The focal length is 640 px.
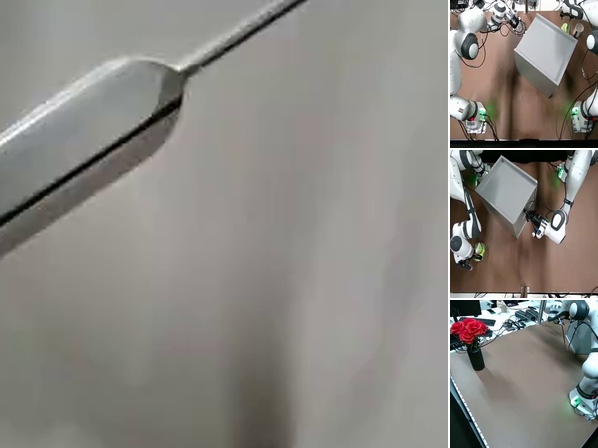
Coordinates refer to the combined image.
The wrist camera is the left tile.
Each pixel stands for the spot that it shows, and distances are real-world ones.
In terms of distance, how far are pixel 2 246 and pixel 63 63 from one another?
46 mm

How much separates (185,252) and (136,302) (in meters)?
0.02

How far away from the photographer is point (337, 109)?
0.15 metres

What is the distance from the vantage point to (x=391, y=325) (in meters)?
0.14

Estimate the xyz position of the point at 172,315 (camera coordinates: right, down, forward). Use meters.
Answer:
(-0.012, 0.022, 0.155)

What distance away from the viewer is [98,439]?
160 mm

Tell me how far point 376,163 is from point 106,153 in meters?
0.07

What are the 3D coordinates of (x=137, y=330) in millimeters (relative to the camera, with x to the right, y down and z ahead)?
(-21, 26, 156)

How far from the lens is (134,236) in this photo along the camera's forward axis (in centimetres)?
15.5

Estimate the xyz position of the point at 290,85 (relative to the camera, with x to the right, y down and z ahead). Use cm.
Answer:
(1.5, -3.1, 14.7)

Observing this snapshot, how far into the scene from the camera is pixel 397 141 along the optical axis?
0.14m

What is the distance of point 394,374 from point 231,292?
0.142 ft

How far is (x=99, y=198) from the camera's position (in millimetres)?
156

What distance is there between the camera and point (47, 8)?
15.8 cm

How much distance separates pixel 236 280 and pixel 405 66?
62 mm

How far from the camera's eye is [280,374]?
0.15 m

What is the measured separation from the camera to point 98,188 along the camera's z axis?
0.515 feet
